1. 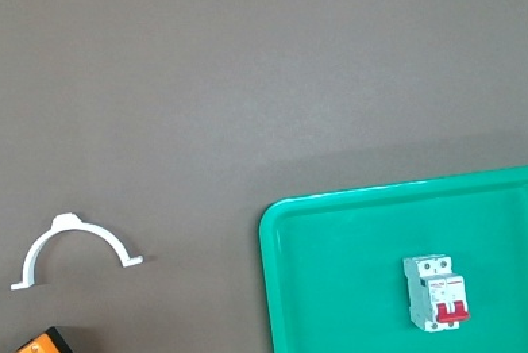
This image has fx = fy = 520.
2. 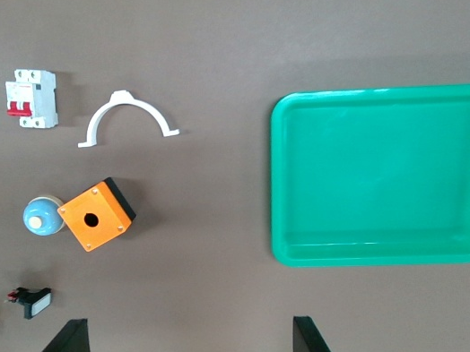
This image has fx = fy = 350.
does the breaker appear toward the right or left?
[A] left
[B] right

[A]

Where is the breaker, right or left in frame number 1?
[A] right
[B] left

[A]

